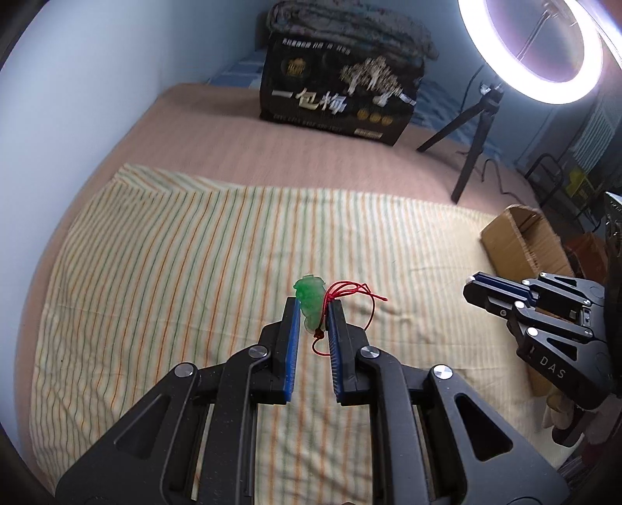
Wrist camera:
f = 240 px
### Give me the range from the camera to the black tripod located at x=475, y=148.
From the lens, the black tripod located at x=475, y=148 is about 28 cm away.

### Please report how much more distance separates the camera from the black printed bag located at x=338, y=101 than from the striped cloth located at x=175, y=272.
The camera's distance to the black printed bag located at x=338, y=101 is greater than its distance to the striped cloth located at x=175, y=272 by 13 cm.

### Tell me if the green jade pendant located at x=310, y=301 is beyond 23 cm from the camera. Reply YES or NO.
NO.

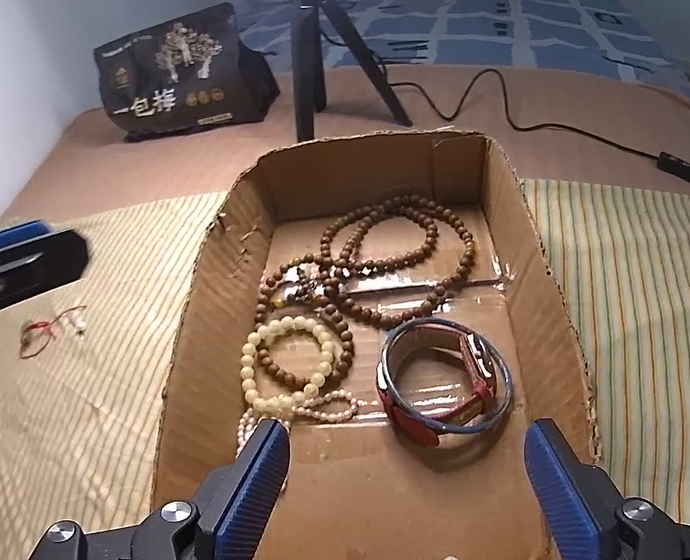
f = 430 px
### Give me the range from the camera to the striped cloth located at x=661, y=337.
From the lens, the striped cloth located at x=661, y=337 is about 20 cm away.

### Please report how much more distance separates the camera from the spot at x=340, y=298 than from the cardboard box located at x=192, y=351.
The camera's distance to the spot at x=340, y=298 is greater than its distance to the cardboard box located at x=192, y=351 by 5 cm.

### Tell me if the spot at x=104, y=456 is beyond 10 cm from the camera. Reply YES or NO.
YES.

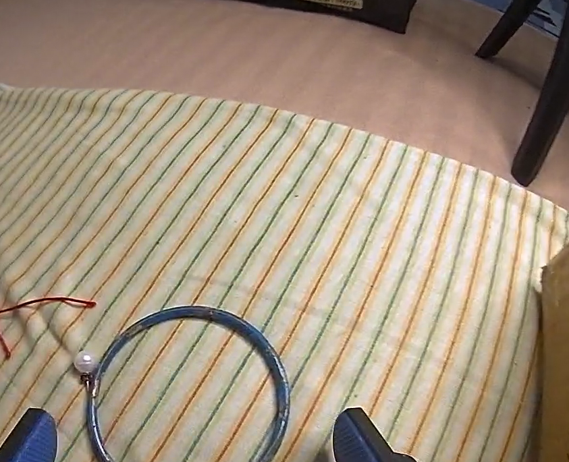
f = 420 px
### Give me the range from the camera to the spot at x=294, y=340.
From the lens, the spot at x=294, y=340 is about 14 cm away.

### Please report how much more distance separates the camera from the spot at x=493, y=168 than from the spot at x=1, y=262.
The camera's distance to the spot at x=493, y=168 is greater than its distance to the spot at x=1, y=262 by 5 cm.

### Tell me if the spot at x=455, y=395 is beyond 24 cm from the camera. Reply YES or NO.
NO.

